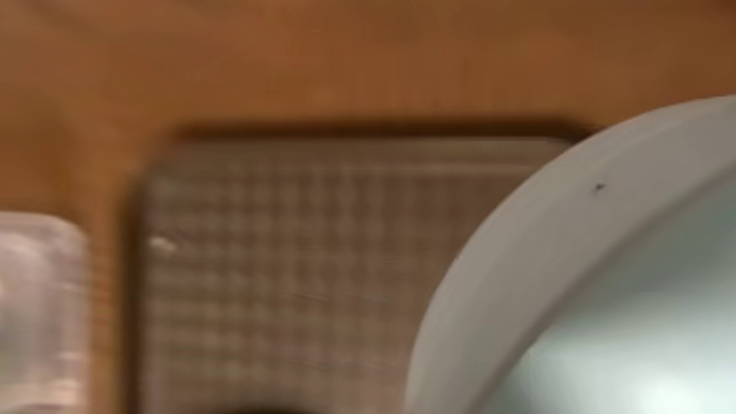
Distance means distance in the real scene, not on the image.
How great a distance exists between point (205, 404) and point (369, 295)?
13.2 cm

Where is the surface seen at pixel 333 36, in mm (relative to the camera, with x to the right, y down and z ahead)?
(-19, -94, 388)

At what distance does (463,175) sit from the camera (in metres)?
0.354

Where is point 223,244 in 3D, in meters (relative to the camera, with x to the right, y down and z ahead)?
(-0.086, 0.023, 0.412)

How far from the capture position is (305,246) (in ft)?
1.280

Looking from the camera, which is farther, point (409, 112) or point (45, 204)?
point (45, 204)

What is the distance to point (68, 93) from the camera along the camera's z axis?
1.525ft

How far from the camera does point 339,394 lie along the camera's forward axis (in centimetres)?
38.0

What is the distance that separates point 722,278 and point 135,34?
0.399 meters

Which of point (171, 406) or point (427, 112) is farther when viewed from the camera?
point (171, 406)

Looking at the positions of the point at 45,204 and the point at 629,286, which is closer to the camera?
the point at 629,286

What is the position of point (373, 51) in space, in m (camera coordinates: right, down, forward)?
(0.003, -0.084, 0.378)

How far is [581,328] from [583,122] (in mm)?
221

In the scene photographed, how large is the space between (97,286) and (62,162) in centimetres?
8.8

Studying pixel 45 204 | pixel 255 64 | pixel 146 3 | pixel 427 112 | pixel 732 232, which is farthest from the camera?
pixel 45 204

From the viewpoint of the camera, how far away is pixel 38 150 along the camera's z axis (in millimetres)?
475

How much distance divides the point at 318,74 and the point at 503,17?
10.6cm

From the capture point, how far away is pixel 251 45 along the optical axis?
1.342 ft

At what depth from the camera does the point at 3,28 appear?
1.603ft

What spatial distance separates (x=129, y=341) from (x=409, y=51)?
0.254 metres

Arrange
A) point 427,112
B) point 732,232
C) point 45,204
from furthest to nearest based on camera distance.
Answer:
point 45,204 → point 427,112 → point 732,232

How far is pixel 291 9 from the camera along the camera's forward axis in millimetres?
399

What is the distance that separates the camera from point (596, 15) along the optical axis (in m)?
0.333
